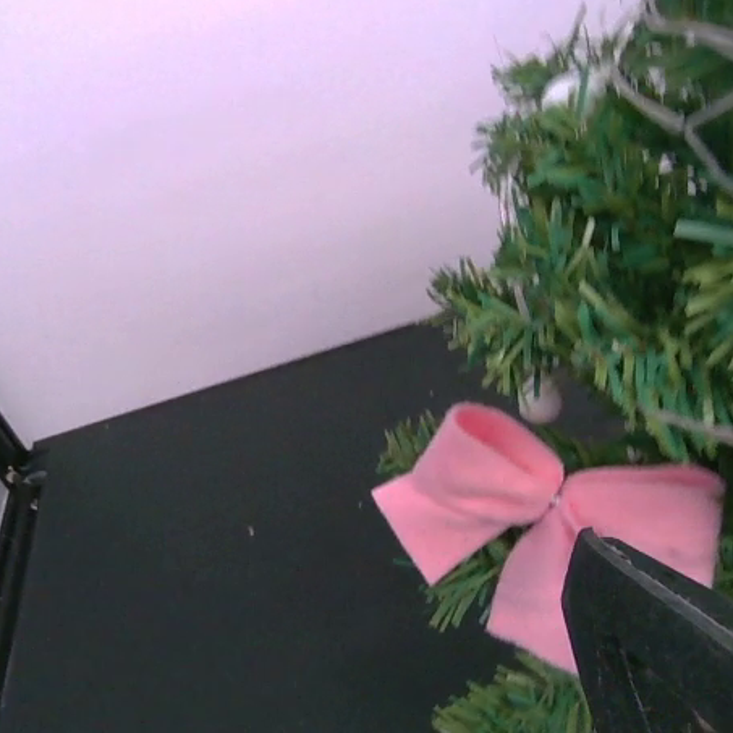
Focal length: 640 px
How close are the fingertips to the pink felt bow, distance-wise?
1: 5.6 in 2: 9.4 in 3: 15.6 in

1

